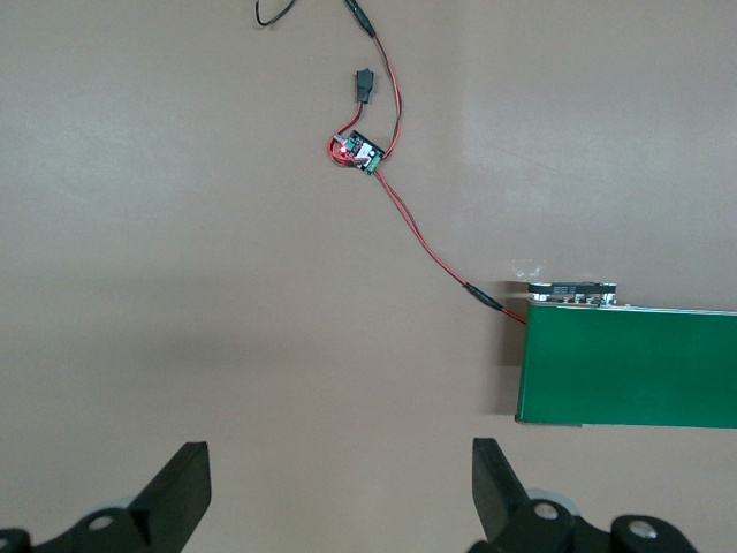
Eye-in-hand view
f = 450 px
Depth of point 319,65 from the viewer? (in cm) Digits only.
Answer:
55.1
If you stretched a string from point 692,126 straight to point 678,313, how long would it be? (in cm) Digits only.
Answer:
24.6
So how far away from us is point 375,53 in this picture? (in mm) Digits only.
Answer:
550
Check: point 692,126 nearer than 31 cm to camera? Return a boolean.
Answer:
False
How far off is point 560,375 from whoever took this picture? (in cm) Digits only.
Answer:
54.8
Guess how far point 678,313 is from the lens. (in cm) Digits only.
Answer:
53.8
